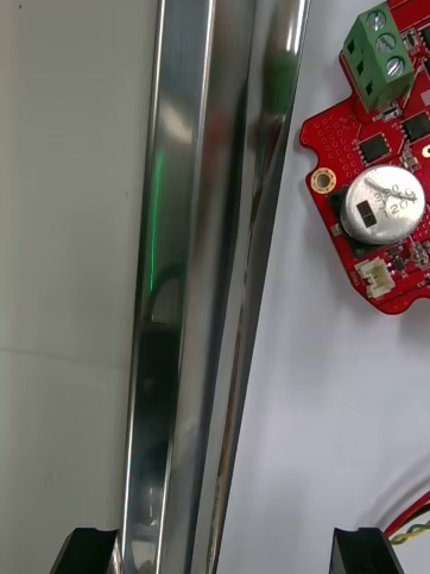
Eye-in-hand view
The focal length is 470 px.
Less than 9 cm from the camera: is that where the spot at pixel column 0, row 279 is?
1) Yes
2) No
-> 2) No
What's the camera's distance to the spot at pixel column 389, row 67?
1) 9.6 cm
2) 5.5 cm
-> 1) 9.6 cm
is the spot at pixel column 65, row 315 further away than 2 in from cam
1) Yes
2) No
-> 1) Yes
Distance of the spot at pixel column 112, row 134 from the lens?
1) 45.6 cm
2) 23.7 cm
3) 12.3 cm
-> 3) 12.3 cm
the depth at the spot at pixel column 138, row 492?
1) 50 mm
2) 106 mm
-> 2) 106 mm
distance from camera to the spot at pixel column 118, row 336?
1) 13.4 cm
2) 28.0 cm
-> 1) 13.4 cm
